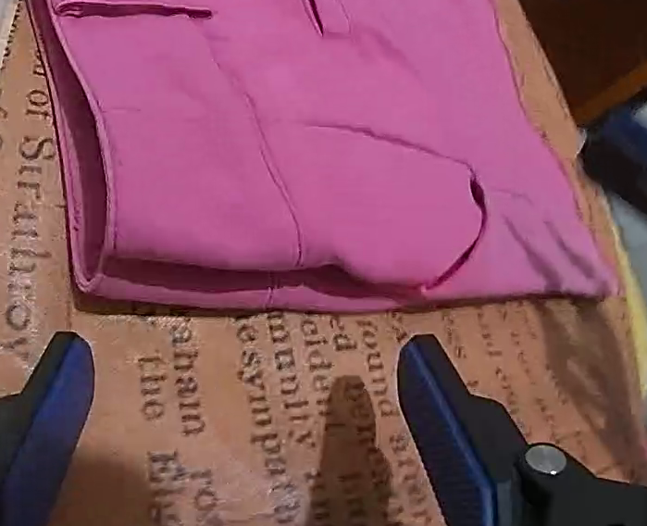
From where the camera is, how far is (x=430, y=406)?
10.1cm

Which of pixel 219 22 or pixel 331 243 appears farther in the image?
pixel 219 22

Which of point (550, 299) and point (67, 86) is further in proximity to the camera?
point (550, 299)

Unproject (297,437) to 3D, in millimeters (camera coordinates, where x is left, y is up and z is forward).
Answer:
(5, -41, 130)

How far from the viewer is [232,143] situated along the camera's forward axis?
14.1 cm

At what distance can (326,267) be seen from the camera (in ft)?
0.487

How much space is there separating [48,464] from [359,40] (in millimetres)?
183

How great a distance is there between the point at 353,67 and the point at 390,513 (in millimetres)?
147

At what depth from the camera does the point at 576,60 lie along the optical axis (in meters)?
1.868

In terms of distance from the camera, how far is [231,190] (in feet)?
0.436

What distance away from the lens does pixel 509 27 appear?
42.7cm

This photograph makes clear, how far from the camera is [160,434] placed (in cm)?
11.6

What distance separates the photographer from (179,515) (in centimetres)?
10.7

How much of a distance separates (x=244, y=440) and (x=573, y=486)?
0.241ft

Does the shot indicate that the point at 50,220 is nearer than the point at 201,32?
Yes

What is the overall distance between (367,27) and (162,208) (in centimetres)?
13.9

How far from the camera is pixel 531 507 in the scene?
7.7 cm

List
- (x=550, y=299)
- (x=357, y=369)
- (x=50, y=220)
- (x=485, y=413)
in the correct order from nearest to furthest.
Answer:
(x=485, y=413) → (x=50, y=220) → (x=357, y=369) → (x=550, y=299)

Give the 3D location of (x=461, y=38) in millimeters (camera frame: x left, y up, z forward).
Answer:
(-80, 122, 292)

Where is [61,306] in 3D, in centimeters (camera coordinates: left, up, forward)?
(5.9, -1.1, 11.8)

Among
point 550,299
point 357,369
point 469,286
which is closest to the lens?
point 357,369

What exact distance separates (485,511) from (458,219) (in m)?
0.118

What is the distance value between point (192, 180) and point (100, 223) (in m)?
0.024
